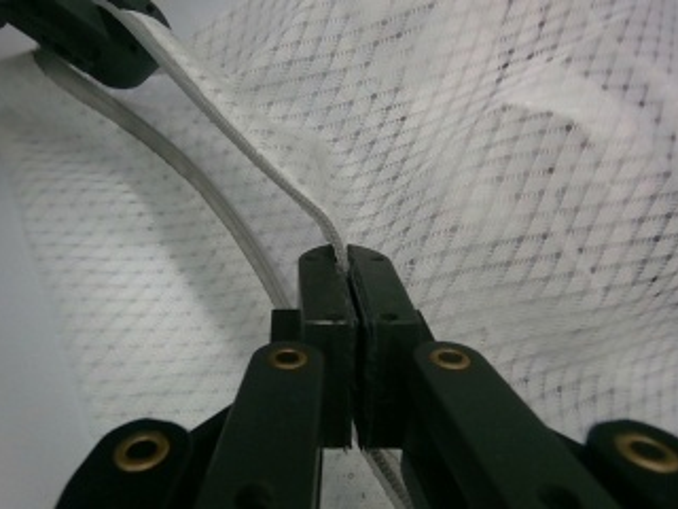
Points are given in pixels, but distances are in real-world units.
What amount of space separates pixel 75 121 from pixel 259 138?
0.09 metres

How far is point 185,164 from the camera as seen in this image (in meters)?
0.17

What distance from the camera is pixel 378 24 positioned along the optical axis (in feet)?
0.59

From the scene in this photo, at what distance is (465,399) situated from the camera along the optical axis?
0.205ft

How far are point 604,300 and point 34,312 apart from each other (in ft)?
0.61

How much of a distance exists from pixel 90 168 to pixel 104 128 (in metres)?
0.02

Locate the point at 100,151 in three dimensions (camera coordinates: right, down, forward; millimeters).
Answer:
(-92, -40, 171)

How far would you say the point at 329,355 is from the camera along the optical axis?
0.260 ft

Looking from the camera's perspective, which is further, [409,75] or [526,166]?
[409,75]

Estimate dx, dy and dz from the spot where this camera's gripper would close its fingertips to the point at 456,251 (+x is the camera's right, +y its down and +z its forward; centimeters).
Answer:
(4.0, -0.7, 4.8)

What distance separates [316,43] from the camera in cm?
18.2

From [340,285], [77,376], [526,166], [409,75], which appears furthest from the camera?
[409,75]

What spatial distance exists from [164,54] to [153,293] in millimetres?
79

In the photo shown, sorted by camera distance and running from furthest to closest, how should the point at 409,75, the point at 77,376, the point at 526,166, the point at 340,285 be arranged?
the point at 409,75 > the point at 526,166 > the point at 77,376 > the point at 340,285

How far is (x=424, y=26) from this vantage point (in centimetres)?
17.9

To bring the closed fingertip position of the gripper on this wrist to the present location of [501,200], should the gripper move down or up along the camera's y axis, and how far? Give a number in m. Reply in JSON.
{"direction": "up", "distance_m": 0.025}

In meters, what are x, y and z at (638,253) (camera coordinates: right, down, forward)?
(0.093, 0.000, 0.152)

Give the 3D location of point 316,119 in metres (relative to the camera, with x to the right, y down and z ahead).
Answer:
(-0.009, -0.054, 0.185)

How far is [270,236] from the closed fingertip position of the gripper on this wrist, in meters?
0.06

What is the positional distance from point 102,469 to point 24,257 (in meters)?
0.14

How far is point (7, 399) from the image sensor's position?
0.431 ft

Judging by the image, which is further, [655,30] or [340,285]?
[655,30]

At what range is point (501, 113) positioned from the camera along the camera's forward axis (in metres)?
0.17

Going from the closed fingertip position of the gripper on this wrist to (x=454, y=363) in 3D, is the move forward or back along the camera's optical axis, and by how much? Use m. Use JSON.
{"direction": "back", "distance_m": 0.039}

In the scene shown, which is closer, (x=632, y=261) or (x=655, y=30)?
(x=632, y=261)

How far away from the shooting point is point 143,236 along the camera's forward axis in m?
0.16

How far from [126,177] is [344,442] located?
5.31 inches
